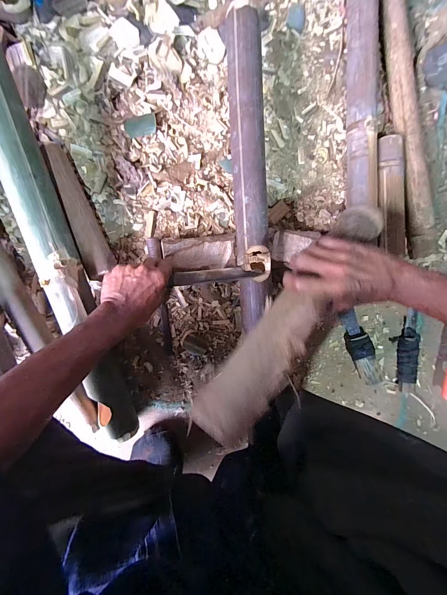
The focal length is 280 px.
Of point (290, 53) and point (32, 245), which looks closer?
point (32, 245)

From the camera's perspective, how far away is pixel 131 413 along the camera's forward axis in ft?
1.75

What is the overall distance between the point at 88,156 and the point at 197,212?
0.759 ft

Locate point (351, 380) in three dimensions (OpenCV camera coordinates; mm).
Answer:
(292, 189, 634)

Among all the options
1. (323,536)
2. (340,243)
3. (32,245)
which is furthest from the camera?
(32,245)

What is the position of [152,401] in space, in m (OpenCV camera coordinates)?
(-0.146, 0.216, 0.574)

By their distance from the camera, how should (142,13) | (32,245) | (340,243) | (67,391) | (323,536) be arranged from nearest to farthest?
1. (323,536)
2. (67,391)
3. (340,243)
4. (32,245)
5. (142,13)

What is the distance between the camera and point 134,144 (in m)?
0.54

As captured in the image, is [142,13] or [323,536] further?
[142,13]

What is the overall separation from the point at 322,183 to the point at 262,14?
351 mm

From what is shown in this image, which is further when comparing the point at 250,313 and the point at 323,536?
the point at 250,313

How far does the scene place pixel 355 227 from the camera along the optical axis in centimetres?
41.6

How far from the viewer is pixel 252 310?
505mm

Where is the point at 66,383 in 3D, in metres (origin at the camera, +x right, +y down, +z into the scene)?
(-0.184, 0.102, 0.327)

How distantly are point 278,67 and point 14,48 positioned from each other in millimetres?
495

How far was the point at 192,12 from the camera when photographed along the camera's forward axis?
526mm

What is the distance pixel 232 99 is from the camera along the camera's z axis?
1.566ft

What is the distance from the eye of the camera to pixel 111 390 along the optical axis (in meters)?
0.51

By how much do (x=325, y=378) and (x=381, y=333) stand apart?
0.545 ft

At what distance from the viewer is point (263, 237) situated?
499 mm

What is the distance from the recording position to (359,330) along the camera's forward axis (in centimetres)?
61.5

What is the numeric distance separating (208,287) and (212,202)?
176mm

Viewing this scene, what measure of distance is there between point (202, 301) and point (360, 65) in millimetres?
557
